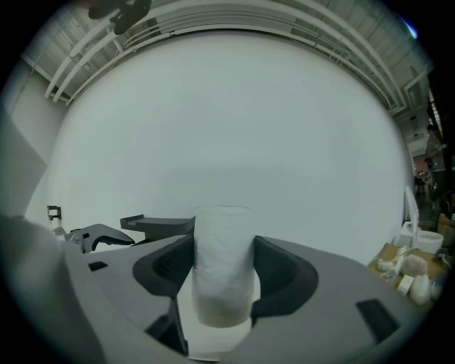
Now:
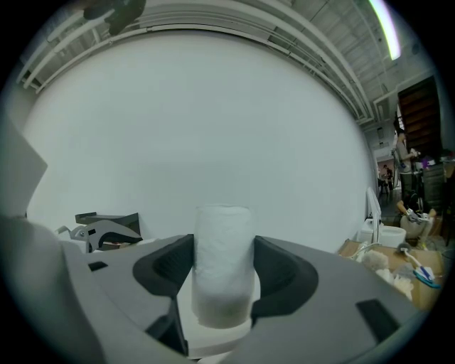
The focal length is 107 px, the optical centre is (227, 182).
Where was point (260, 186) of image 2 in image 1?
[321, 183]
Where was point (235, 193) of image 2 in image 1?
[300, 190]
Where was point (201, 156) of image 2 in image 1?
[265, 152]
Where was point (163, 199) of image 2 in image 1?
[228, 199]
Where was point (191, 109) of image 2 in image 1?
[245, 103]
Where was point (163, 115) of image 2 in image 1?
[217, 109]
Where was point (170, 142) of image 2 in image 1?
[230, 137]
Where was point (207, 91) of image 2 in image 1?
[256, 85]
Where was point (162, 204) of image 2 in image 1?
[226, 204]
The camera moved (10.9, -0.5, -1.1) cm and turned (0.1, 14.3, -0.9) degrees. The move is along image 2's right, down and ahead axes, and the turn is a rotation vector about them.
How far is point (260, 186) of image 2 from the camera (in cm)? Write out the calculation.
In image 1: (321, 183)
Lens distortion: too large to triangulate
Estimated depth ≈ 35.4 cm
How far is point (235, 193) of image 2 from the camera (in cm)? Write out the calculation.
In image 1: (300, 190)
Lens distortion: too large to triangulate
Estimated depth ≈ 32.6 cm
